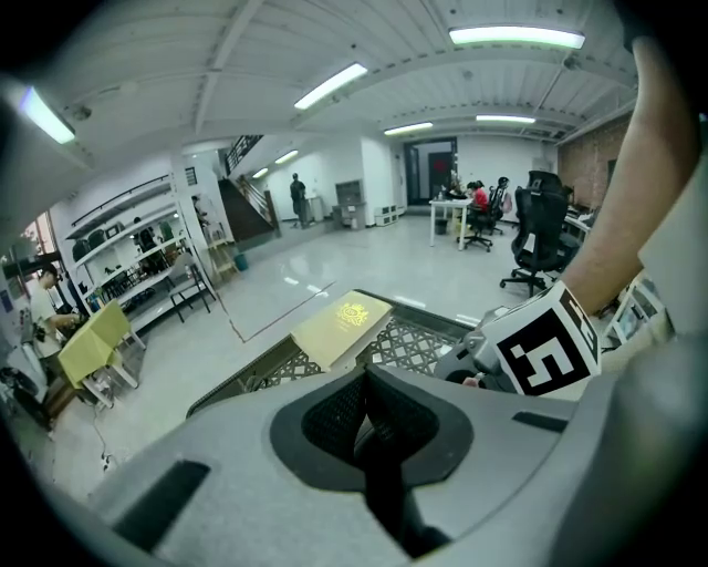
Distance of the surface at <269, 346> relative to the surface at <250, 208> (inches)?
I get 221.8in.
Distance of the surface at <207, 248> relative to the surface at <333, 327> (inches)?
I get 116.1in.
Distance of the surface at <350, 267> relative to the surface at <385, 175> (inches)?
I get 139.5in.
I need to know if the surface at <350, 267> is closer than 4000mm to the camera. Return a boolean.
True
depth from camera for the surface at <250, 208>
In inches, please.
Depth: 190.0in.
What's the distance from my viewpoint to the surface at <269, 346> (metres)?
The surface at <269, 346> sits about 1.194m away.
